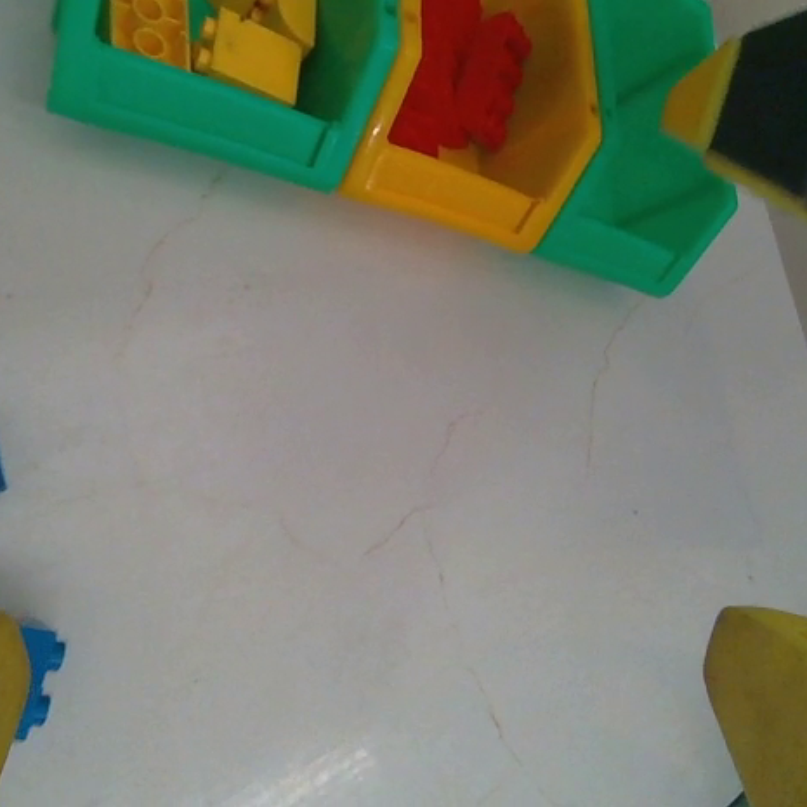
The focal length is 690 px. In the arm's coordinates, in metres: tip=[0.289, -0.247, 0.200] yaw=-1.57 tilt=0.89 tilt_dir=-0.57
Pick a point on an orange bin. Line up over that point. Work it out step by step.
Orange bin: pixel (504, 196)
Spot straight below the gripper: (80, 605)
Offset right in the image ≈ 0.172 m
Offset up in the image ≈ 0.190 m
Image right, in the arm's axes = (cos(yaw), sin(yaw)) = (cos(-1.57), sin(-1.57)) = (0.001, -1.000)
Image up, in the arm's axes = (-sin(yaw), cos(yaw)) = (1.000, 0.001)
Move = offset right · image right + offset up · image up = 0.172 · (0.001, -1.000) + 0.190 · (1.000, 0.001) = (0.190, -0.172) m
Goal = tip + move = (0.289, -0.247) + (0.190, -0.172) = (0.479, -0.419) m
Distance to move = √(0.190² + (-0.172)²) = 0.256 m
Lined up to begin with (within 0.02 m)? 0.256 ≥ 0.02, so no
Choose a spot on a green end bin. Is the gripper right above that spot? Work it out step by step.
Green end bin: pixel (106, 87)
Spot straight below the gripper: (80, 605)
Offset right in the image ≈ -0.016 m (measured in the arm's xy plane; from this camera angle, the point appears right of the landing spot)
Offset up in the image ≈ 0.181 m
Image right, in the arm's axes = (cos(yaw), sin(yaw)) = (cos(-1.57), sin(-1.57)) = (0.001, -1.000)
Image up, in the arm's axes = (-sin(yaw), cos(yaw)) = (1.000, 0.001)
Move = offset right · image right + offset up · image up = -0.016 · (0.001, -1.000) + 0.181 · (1.000, 0.001) = (0.181, 0.016) m
Goal = tip + move = (0.289, -0.247) + (0.181, 0.016) = (0.470, -0.231) m
Distance to move = √(0.181² + 0.016²) = 0.182 m
Lined up (within 0.02 m)? 0.182 ≥ 0.02, so no
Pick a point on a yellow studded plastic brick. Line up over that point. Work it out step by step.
Yellow studded plastic brick: pixel (146, 2)
Spot straight below the gripper: (80, 605)
Offset right in the image ≈ -0.002 m
Offset up in the image ≈ 0.238 m
Image right, in the arm's axes = (cos(yaw), sin(yaw)) = (cos(-1.57), sin(-1.57)) = (0.001, -1.000)
Image up, in the arm's axes = (-sin(yaw), cos(yaw)) = (1.000, 0.001)
Move = offset right · image right + offset up · image up = -0.002 · (0.001, -1.000) + 0.238 · (1.000, 0.001) = (0.238, 0.002) m
Goal = tip + move = (0.289, -0.247) + (0.238, 0.002) = (0.527, -0.245) m
Distance to move = √(0.238² + 0.002²) = 0.238 m
Lined up to begin with (within 0.02 m)? 0.238 ≥ 0.02, so no
